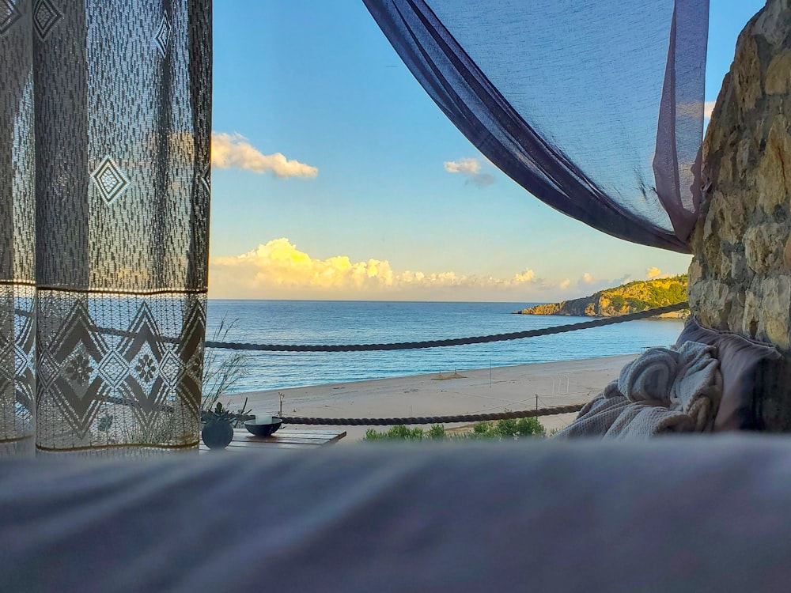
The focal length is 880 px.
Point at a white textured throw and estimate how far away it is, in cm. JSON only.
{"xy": [656, 395], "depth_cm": 312.6}
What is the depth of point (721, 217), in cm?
323.6
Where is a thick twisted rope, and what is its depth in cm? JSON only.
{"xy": [451, 341], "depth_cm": 367.8}
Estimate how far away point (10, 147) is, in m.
2.93
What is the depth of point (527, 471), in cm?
225.5
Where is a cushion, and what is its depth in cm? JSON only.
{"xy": [737, 374], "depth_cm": 299.2}
